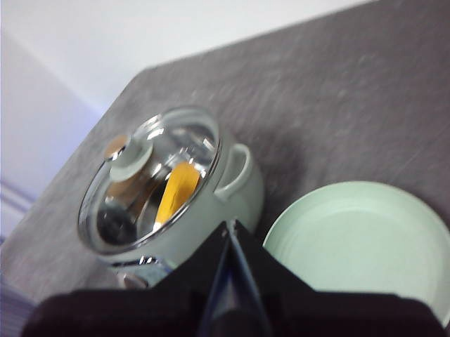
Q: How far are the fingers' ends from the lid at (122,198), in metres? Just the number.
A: 0.417
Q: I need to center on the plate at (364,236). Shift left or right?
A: right
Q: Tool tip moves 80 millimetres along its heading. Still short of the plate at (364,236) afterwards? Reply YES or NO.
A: YES.
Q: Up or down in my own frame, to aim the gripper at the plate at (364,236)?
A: down
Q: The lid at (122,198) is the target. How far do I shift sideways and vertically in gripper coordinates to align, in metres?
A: 0.173 to the left; 0.159 down
